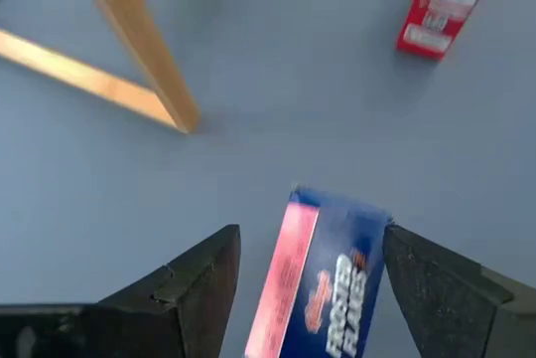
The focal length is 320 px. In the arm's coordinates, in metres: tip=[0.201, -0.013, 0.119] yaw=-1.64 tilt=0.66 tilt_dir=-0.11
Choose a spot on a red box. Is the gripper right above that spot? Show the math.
Red box: at (436, 19)
Spot straight below the gripper: (311, 240)
Offset right in the picture ≈ 0.109 m
Offset up in the picture ≈ 0.177 m
Picture right, in the arm's axes = (cos(yaw), sin(yaw)) = (cos(-1.64), sin(-1.64)) = (-0.069, -0.998)
Picture up, in the arm's axes = (-sin(yaw), cos(yaw)) = (0.998, -0.069)
Move = offset right × picture right + offset up × picture up = 0.109 × (-0.069, -0.998) + 0.177 × (0.998, -0.069) = (0.169, -0.121) m
Goal = tip + move = (0.201, -0.013) + (0.169, -0.121) = (0.370, -0.134) m
Length of the move = √(0.169² + (-0.121)²) = 0.208 m
Lined up (within 0.02 m)? 0.208 ≥ 0.02, so no
